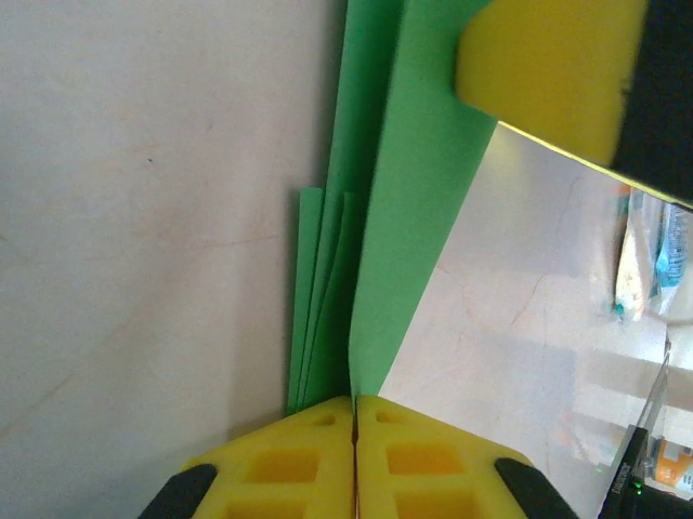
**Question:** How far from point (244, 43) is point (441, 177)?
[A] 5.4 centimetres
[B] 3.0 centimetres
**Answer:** [A] 5.4 centimetres

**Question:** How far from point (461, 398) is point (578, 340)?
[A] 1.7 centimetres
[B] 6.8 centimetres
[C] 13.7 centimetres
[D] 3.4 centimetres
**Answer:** [C] 13.7 centimetres

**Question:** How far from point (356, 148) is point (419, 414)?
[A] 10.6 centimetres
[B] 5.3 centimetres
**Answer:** [B] 5.3 centimetres

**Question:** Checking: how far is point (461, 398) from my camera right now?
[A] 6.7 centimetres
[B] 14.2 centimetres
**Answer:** [B] 14.2 centimetres

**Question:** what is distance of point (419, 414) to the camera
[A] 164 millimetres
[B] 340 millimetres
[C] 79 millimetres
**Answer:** [C] 79 millimetres

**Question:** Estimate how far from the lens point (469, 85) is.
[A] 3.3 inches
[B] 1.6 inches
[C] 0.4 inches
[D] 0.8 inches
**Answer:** [A] 3.3 inches

